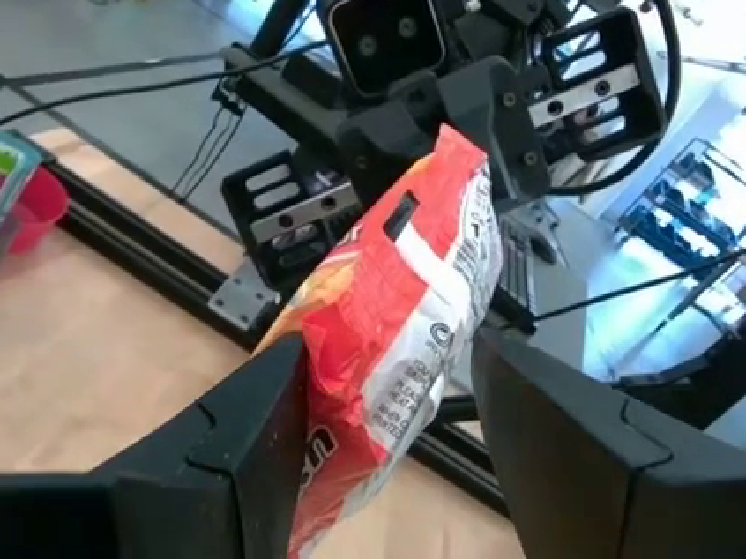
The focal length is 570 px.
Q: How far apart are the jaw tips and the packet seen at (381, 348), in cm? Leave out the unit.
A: 0.3
